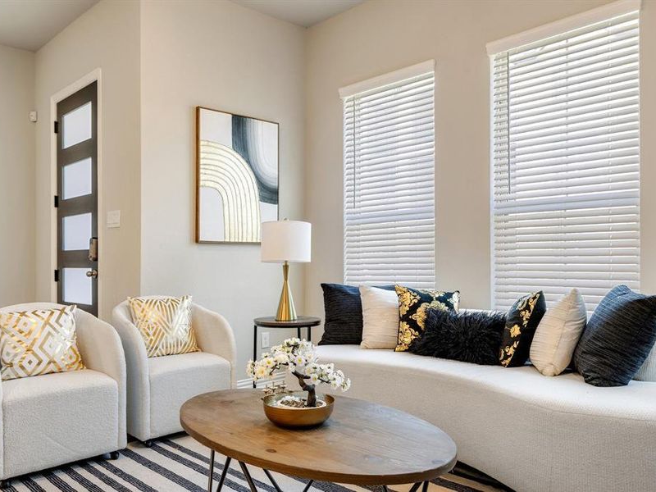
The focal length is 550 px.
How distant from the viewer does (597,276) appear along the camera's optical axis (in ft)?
9.61

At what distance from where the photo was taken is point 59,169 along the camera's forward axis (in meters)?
4.86

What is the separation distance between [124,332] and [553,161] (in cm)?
261

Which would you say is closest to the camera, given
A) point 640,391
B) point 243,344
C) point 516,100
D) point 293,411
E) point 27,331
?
point 293,411

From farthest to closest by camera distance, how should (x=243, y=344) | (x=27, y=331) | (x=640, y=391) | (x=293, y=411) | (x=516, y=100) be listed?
(x=243, y=344), (x=516, y=100), (x=27, y=331), (x=640, y=391), (x=293, y=411)

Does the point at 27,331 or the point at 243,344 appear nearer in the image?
the point at 27,331

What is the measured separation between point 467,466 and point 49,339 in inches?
87.1

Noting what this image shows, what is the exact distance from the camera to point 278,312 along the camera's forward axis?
12.3 feet

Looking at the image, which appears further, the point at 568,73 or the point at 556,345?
the point at 568,73

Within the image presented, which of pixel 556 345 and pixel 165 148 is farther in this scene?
pixel 165 148

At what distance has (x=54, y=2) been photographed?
4.17m

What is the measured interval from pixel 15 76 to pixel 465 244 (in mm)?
4423

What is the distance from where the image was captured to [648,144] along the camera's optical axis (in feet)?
9.04

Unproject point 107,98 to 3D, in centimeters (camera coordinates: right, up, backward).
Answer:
(-160, 107, -402)

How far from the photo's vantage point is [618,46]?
9.41 ft

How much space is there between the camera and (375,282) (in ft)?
13.4

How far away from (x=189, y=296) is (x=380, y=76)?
6.77 feet

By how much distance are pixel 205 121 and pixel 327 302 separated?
156 centimetres

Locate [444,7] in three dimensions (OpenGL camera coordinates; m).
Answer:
(0.77, 1.57, -3.64)

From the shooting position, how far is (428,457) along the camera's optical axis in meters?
1.63

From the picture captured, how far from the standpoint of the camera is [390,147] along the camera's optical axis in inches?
158

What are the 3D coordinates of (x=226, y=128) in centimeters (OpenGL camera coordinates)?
(-74, 87, -406)

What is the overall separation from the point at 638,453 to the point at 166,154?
3.17m
